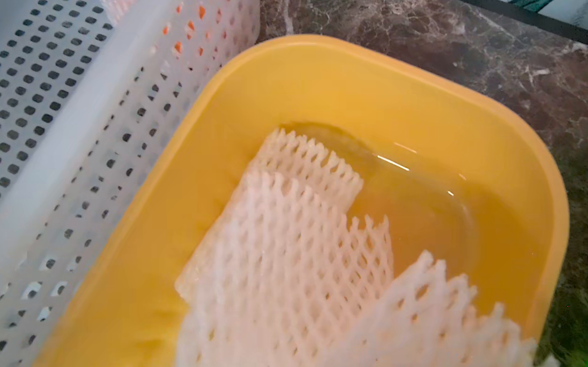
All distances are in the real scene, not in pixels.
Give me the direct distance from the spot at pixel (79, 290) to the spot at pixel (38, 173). Somewhere around 5.0 centimeters.
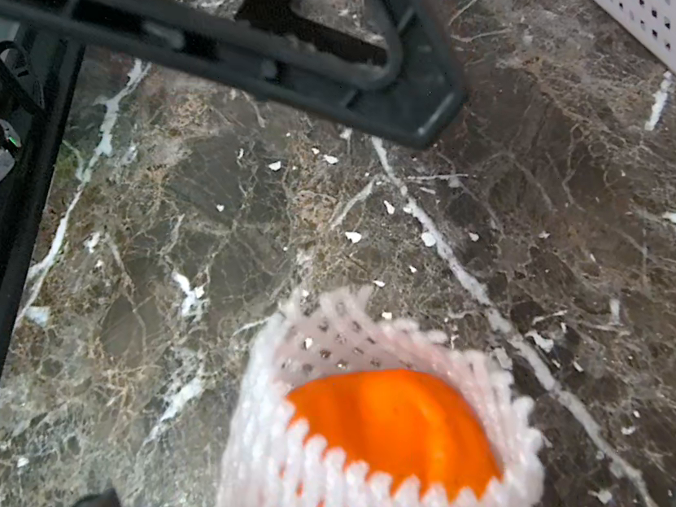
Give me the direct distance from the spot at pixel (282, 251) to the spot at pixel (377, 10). Somewhere around 17.9 centimeters.
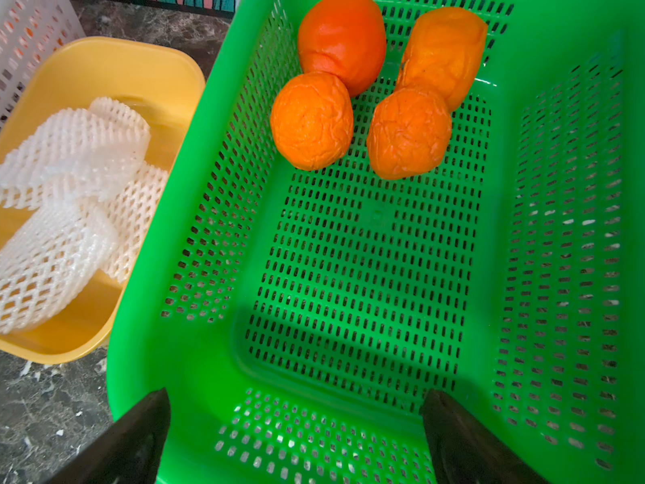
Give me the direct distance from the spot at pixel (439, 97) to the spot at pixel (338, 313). Somewhere around 17.2 centimeters.
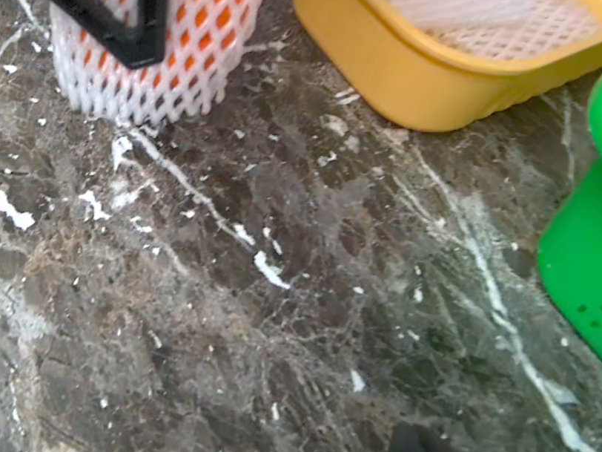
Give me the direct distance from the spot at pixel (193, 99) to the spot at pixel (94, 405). Somewhere around 12.6 centimeters.
